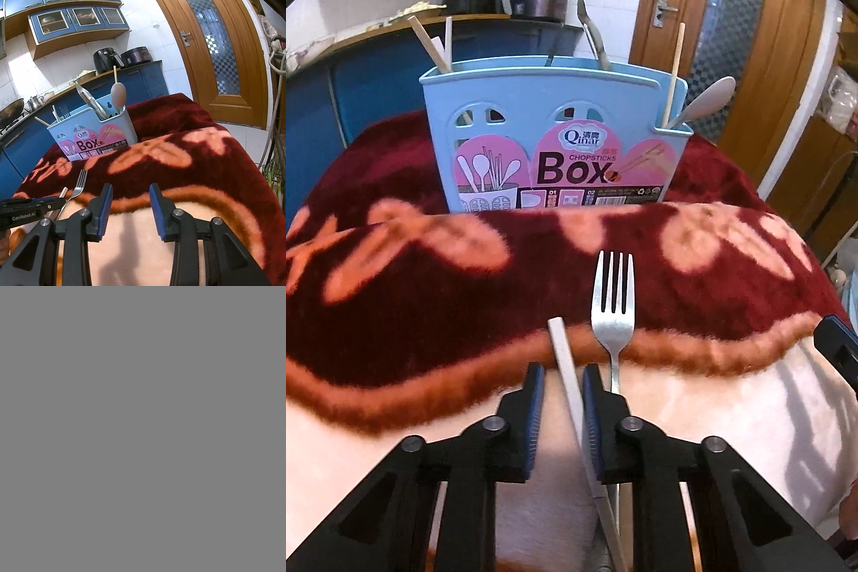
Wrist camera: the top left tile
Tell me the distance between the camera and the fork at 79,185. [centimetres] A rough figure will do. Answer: Looks like 21 centimetres.
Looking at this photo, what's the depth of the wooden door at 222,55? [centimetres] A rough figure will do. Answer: Estimated at 92 centimetres.
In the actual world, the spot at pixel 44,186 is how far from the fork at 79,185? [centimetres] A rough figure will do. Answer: 12 centimetres or so.
